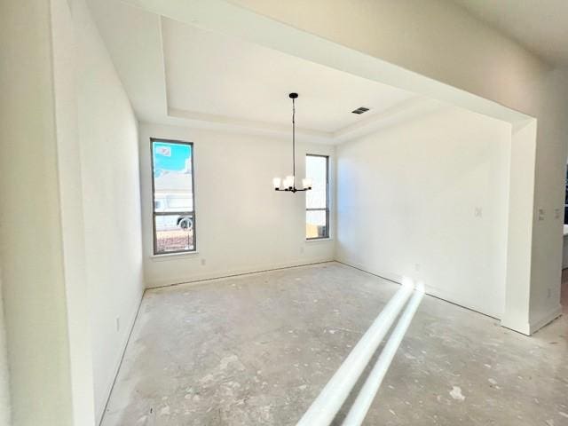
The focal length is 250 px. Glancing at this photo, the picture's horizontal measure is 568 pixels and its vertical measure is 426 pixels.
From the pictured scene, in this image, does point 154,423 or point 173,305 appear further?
point 173,305

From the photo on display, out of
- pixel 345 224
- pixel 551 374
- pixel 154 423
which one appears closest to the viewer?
pixel 154 423

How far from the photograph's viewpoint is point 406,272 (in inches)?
160

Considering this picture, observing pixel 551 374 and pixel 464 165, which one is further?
pixel 464 165

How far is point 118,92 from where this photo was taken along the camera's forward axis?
2.44 m

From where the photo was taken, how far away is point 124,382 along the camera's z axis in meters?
1.96

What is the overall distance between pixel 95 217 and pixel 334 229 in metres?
4.76

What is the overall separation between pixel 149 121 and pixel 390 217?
14.2 feet

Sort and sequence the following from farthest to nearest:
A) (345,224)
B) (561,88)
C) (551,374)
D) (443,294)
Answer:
1. (345,224)
2. (443,294)
3. (561,88)
4. (551,374)

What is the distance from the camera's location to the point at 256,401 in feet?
5.82

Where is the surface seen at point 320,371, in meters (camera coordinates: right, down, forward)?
(0.31, 1.33, 2.07)

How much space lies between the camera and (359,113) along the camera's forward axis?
12.8 feet

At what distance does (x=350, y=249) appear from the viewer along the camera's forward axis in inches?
209

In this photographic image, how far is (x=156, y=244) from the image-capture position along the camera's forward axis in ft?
13.7

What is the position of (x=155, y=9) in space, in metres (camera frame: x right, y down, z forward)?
(-0.63, -1.00, 1.21)

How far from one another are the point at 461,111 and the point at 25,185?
13.8ft

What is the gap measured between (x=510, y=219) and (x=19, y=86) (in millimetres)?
3760

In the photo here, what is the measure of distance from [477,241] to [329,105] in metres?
2.69

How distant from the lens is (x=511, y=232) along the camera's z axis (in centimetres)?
264

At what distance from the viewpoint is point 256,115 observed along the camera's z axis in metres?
4.06

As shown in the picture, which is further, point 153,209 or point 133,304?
point 153,209

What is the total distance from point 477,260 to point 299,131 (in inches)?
135

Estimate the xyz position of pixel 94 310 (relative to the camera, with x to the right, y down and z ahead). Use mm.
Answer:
(-1201, 616, 1564)
